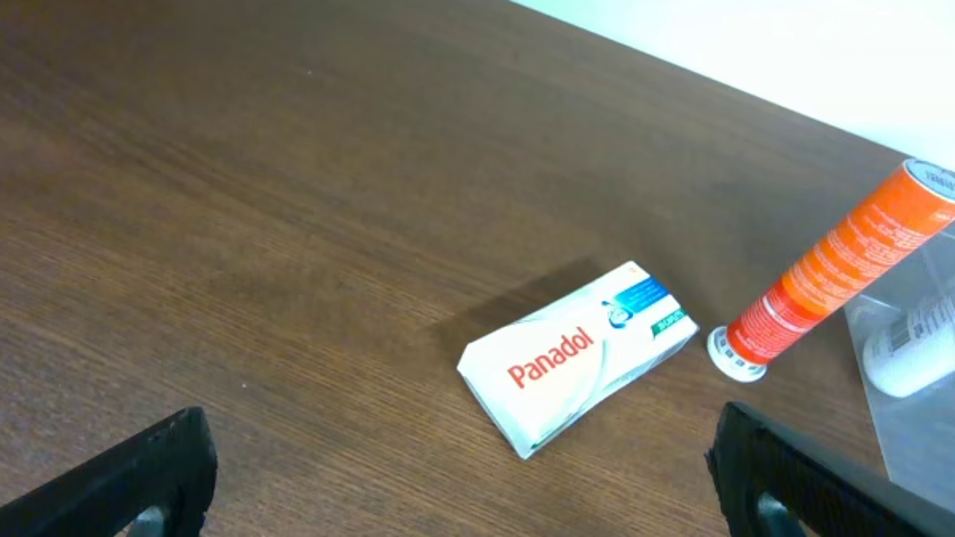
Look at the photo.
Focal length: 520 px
Q: Hand placement for shoving the orange tube seen at (922, 196) toward the gripper: left or right side of it, from the camera's view?
A: right B: left
A: A: right
Q: To get the orange tube seen at (922, 196) out of the picture by the shortest sideways route, do I slide it left or right?
A: left B: right
A: B: right
